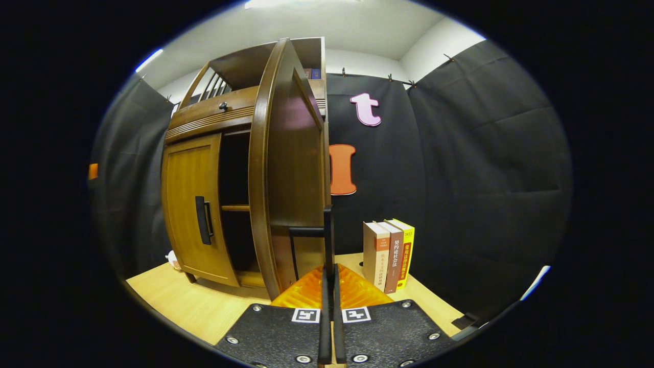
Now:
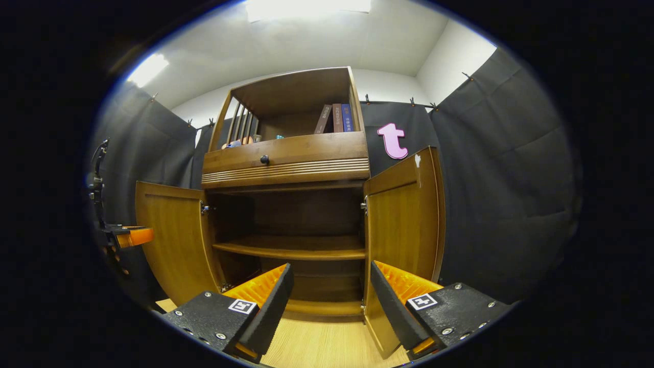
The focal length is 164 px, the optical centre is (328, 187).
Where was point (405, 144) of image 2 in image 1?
[378, 113]
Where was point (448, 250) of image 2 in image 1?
[425, 225]
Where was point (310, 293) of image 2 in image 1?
hidden
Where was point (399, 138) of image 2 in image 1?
[373, 107]
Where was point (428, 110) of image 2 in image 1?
[406, 87]
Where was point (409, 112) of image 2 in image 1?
[386, 86]
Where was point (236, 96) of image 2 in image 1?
[213, 66]
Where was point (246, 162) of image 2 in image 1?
[206, 112]
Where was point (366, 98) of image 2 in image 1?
[342, 71]
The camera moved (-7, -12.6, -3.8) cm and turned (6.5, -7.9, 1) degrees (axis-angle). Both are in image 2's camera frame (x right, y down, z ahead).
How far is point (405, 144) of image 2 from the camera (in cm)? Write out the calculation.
Same point in image 1: (378, 113)
Lens distortion: too large to triangulate
Depth by eye ≈ 102.3 cm
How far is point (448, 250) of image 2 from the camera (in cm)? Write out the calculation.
Same point in image 1: (425, 225)
Lens distortion: too large to triangulate
Depth by eye ≈ 84.0 cm
